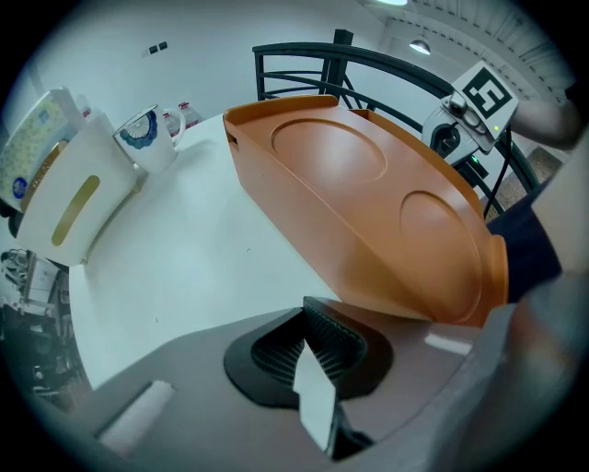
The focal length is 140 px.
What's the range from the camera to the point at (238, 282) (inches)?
4.4 inches.
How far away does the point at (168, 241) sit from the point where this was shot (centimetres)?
12.0 centimetres.
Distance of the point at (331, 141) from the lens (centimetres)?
10.3 centimetres.
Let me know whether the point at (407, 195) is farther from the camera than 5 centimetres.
Yes.
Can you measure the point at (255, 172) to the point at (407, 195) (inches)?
4.7 inches.
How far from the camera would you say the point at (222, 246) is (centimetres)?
12.4 centimetres.
